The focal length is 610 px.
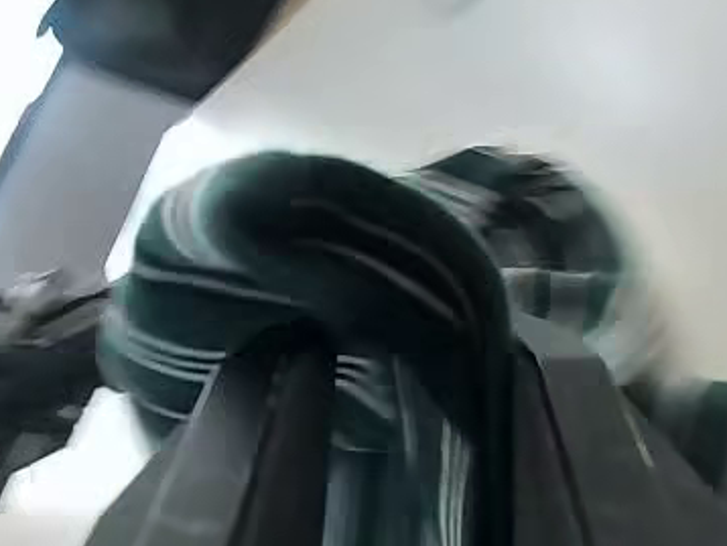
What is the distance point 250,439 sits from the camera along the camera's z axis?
0.064 metres

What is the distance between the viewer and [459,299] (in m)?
0.077

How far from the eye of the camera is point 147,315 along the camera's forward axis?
9.4 centimetres

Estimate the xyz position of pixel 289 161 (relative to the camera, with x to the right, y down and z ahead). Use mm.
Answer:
(-9, -13, 76)

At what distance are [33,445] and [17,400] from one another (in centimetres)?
2.1

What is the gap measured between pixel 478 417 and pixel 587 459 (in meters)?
0.022

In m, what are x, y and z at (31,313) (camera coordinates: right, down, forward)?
(-0.129, 0.016, 0.248)

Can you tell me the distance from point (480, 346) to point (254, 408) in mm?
29

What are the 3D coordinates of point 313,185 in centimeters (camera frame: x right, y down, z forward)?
(-0.6, -1.0, 7.5)

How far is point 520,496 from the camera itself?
0.070 meters

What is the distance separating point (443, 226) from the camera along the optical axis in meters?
0.077

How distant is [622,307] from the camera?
0.487 feet

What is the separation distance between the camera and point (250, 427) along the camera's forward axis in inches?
2.60

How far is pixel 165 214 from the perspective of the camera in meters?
0.086

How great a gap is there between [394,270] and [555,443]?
28 millimetres

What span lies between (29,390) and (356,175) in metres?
0.213

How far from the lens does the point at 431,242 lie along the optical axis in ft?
0.248
